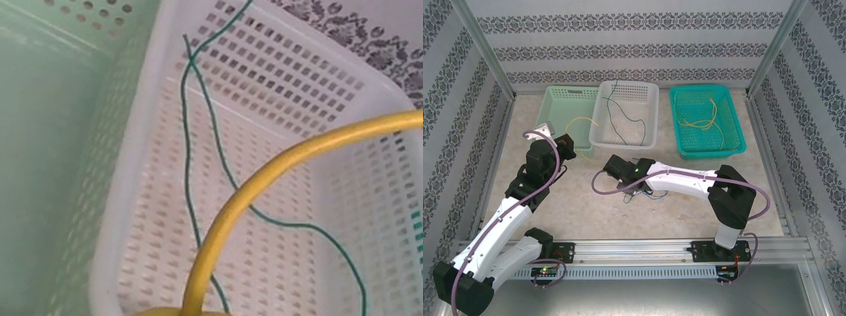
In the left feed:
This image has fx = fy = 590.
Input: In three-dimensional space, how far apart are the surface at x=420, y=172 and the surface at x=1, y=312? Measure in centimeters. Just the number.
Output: 34.3
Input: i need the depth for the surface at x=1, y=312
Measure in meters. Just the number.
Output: 0.343
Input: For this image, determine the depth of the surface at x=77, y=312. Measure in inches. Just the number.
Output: 11.6
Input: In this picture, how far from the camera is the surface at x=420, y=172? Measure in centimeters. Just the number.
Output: 49.6
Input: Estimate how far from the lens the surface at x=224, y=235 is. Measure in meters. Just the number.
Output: 0.091
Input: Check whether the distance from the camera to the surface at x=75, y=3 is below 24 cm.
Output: No.
